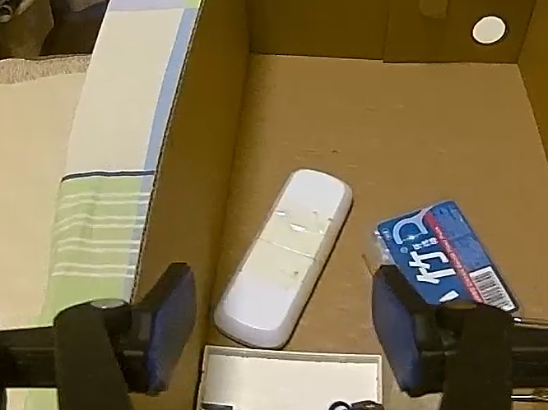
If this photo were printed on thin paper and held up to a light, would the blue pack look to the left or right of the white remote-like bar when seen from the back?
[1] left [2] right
1

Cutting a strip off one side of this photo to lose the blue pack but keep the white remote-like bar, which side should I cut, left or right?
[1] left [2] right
2

